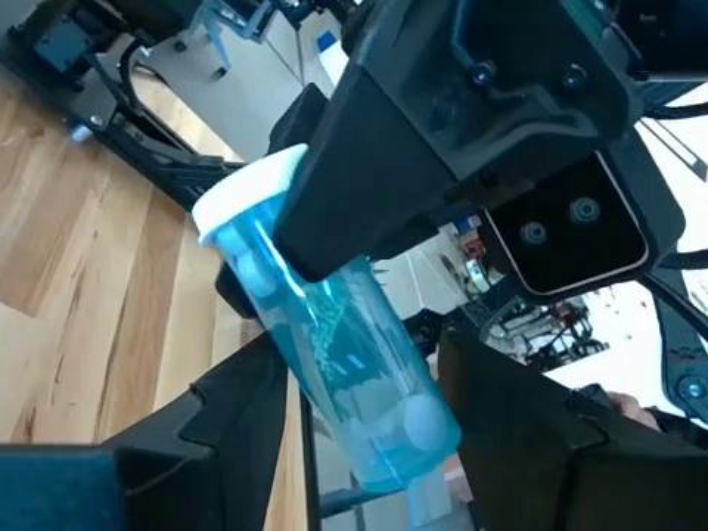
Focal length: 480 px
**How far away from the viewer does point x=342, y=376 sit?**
The depth is 9.8 cm.

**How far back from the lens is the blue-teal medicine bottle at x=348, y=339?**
Looks like 9.8 cm.

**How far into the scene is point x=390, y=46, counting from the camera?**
Depth: 9.1 cm.

